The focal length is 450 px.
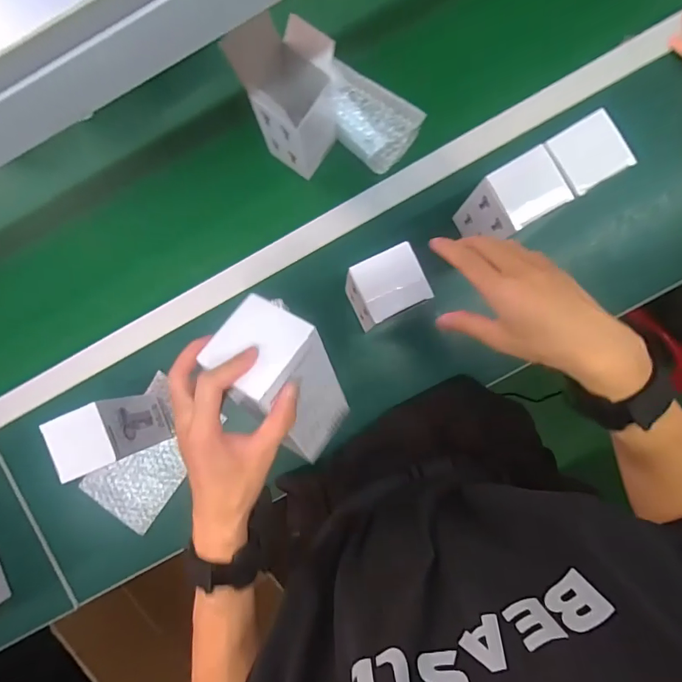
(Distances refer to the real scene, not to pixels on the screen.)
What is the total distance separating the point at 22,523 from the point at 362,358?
1.982 feet

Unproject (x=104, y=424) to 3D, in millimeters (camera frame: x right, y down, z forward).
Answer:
(-270, 95, 501)

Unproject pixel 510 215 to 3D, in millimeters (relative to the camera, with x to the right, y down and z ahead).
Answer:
(185, -137, 503)

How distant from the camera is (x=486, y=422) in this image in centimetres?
54.0

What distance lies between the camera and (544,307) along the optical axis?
33.7cm

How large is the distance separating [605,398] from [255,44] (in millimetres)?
485

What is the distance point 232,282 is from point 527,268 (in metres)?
0.45

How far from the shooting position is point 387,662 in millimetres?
240

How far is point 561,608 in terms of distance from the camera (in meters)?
0.25

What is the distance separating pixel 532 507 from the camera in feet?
1.05

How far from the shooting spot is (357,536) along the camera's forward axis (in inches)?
15.26

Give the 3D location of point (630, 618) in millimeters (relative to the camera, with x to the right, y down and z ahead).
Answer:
(141, 136, 223)

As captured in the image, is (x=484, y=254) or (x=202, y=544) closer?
(x=202, y=544)

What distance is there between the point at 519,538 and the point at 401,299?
10.67 inches

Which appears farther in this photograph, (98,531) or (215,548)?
(98,531)

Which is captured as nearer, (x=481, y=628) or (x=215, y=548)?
(x=481, y=628)

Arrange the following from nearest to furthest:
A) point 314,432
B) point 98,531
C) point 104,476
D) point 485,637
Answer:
point 485,637
point 314,432
point 104,476
point 98,531

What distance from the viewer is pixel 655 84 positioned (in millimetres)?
663

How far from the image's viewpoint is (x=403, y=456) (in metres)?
0.48

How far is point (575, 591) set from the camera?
25.4 centimetres

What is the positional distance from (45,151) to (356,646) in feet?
2.60

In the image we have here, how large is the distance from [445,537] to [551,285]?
202 millimetres

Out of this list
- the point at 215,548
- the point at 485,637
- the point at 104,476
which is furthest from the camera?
the point at 104,476
